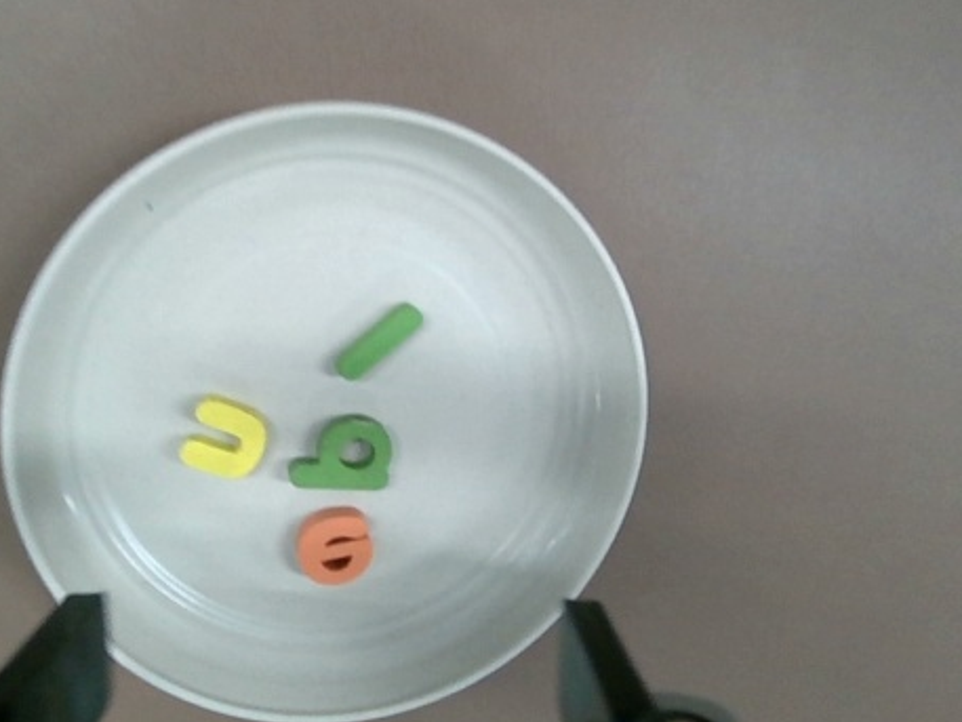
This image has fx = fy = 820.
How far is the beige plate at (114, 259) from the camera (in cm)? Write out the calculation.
True size ≈ 20.0 cm
Edges: (105, 194), (544, 633)
Size in the image = sqrt((544 - 105)^2 + (633 - 194)^2) = 621 px
Depth = focal length * true size / size in the image = 820 * 20.0 / 621 = 26.4 cm
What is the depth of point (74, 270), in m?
0.235
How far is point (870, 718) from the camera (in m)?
0.341
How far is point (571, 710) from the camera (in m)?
0.141
